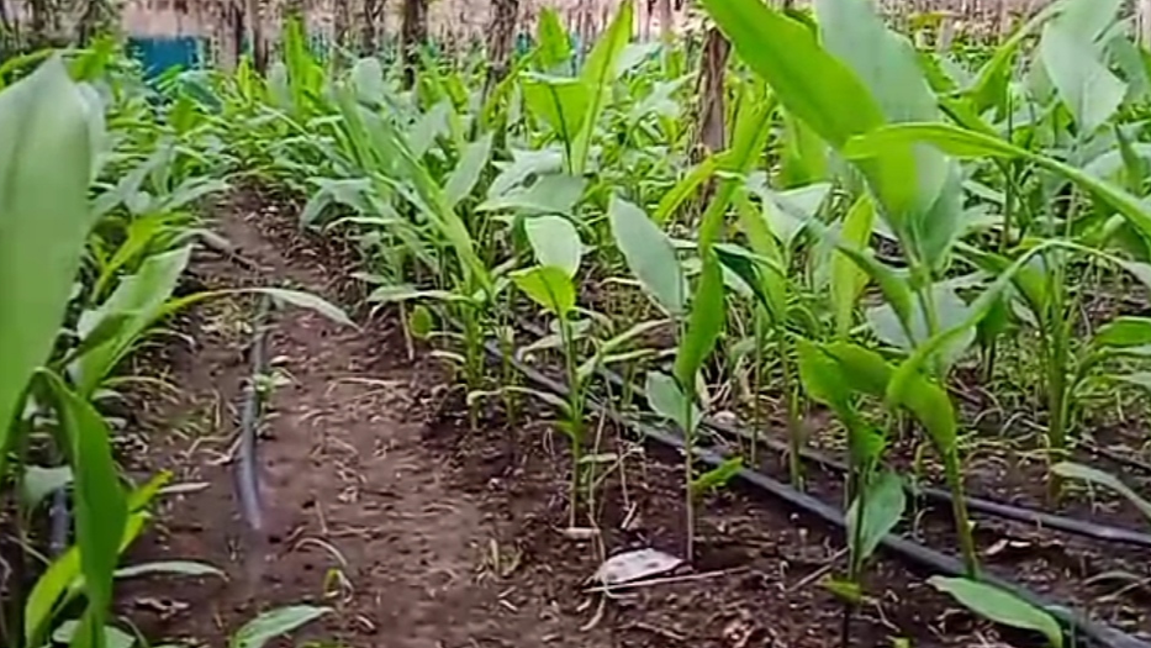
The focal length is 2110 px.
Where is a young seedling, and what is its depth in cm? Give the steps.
Pixel: (688, 321)
Edges: (643, 210), (691, 559)
Apparent size = √((691 − 643)² + (559 − 210)²) = 352 px
True size ≈ 37.3 cm
Depth = focal length × true size ÷ apparent size = 2110 × 37.3 ÷ 352 = 223.6 cm
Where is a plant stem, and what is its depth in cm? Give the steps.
Pixel: (573, 414)
Edges: (565, 312), (575, 526)
Apparent size = √((575 − 565)² + (526 − 312)²) = 214 px
True size ≈ 23.5 cm
Depth = focal length × true size ÷ apparent size = 2110 × 23.5 ÷ 214 = 231.7 cm
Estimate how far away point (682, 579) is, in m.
2.141
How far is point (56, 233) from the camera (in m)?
1.540
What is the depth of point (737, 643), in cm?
197.9
